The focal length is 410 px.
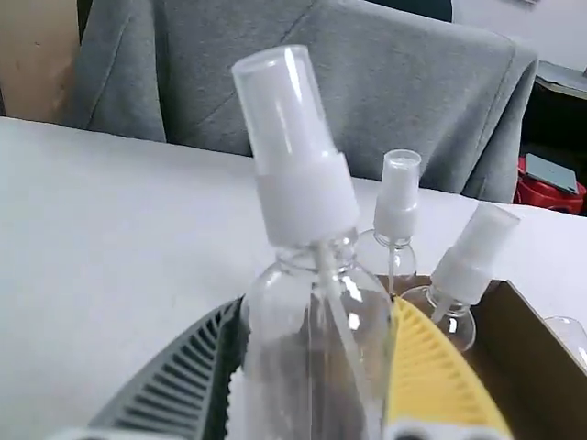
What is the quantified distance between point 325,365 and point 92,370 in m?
0.20

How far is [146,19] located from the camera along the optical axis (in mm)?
449

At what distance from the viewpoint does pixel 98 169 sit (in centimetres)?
42.0

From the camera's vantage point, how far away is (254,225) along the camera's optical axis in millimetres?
393

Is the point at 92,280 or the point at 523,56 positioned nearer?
the point at 92,280

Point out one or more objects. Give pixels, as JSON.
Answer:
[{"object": "clear bottle", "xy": [316, 329]}]

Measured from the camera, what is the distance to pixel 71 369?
0.25 metres

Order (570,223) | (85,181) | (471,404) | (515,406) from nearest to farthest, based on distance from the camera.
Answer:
(471,404), (515,406), (85,181), (570,223)

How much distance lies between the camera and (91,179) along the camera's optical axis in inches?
15.90

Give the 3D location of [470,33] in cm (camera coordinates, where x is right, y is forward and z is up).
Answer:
(19.9, 47.1, 21.2)

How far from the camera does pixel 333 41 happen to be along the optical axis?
1.473 feet

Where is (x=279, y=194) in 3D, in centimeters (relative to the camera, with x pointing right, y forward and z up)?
(-0.4, 9.4, 0.6)

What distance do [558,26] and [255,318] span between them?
245.0 centimetres

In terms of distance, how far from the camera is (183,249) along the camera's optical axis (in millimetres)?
348

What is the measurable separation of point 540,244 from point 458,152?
167mm

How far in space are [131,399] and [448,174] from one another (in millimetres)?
572

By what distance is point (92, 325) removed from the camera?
10.70 inches

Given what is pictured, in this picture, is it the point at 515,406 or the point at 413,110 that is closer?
the point at 515,406
